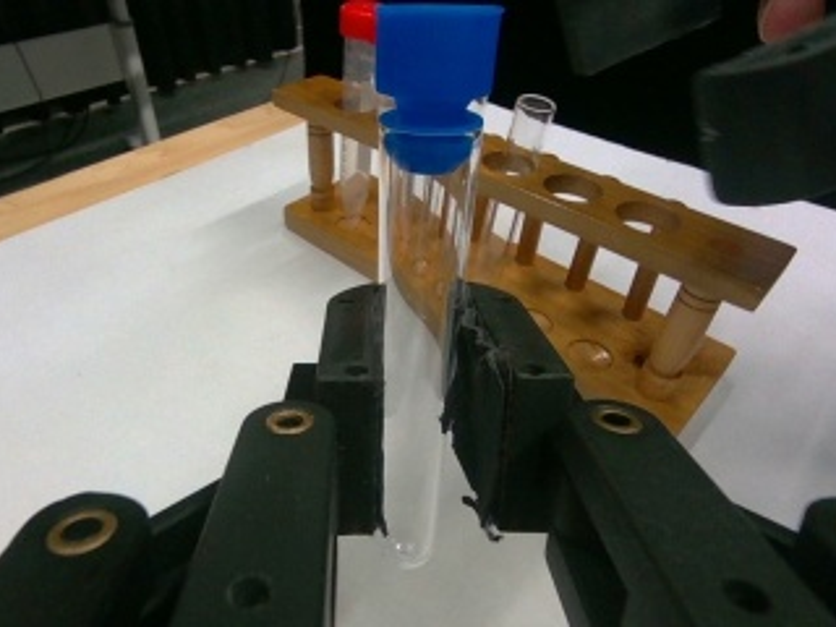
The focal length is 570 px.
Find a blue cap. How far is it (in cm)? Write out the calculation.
Position in the image: (437, 37)
Edges: (378, 88), (490, 90)
Apparent span = sqrt((490 - 378)^2 + (90 - 88)^2) = 112 px
Physical span: about 1.2 cm
Depth = focal length * physical span / apparent span = 570 * 1.2 / 112 = 6.1 cm
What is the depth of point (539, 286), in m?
0.286
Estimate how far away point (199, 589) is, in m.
0.049
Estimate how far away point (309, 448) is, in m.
0.068
